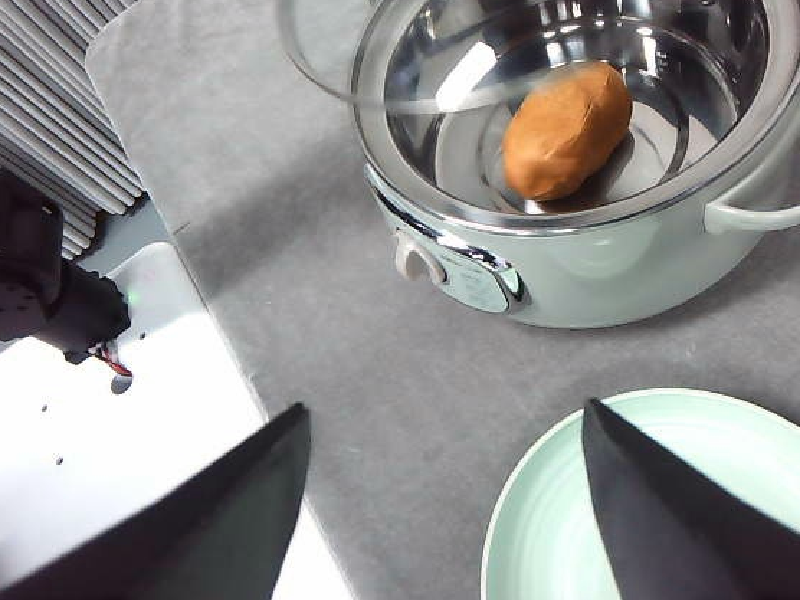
Hey, the place where the pale green plate at pixel x=544, y=563 is: how would the orange-brown potato at pixel x=570, y=124 have to move to get there, in the camera's left/right, up/down and forward/back?
A) 1.6cm to the left / 23.9cm up / 0.9cm back
B) 1.6cm to the left / 23.9cm down / 0.9cm back
B

Considering the gripper fingers open to 10cm, is the orange-brown potato too wide to fit between them?
A) No
B) Yes
A

